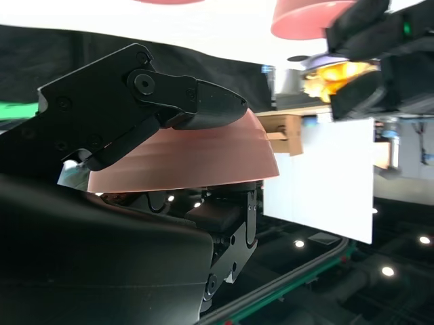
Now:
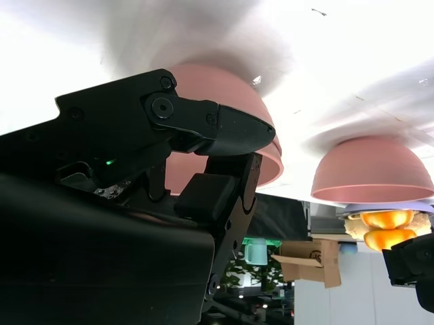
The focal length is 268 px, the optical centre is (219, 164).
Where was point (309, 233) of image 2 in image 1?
[273, 105]
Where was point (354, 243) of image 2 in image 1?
[315, 115]
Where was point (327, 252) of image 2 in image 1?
[291, 126]
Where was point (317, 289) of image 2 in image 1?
[282, 160]
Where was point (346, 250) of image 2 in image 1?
[307, 123]
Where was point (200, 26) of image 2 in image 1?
out of view
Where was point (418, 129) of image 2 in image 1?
out of view
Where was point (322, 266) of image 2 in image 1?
[286, 138]
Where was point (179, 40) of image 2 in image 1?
out of view
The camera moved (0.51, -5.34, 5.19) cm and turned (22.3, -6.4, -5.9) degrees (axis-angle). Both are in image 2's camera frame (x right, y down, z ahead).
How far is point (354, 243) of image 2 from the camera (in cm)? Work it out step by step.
In image 1: (315, 115)
Lens distortion: small
Without the rotation = (315, 115) rotated by (-22.3, 6.4, 5.9) degrees = (351, 233)
Disparity in y = 233 - 243 = -10 px
Pixels from centre = 233 - 164 = 69 px
Depth = (focal length * move down - pixels from centre * move ahead) / disparity = (268 * (-5.34) - 69 * 5.19) / (-10) = (-1431.12 - 358.11) / (-10) = -1789.23 / (-10) = 178.9 cm
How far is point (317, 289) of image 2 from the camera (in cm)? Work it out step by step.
In image 1: (282, 160)
Lens distortion: small
Without the rotation = (282, 160) rotated by (-22.3, 6.4, 5.9) degrees = (316, 280)
Disparity in y = 280 - 289 = -9 px, too small to triangulate
Depth by eye ≈ 200.1 cm
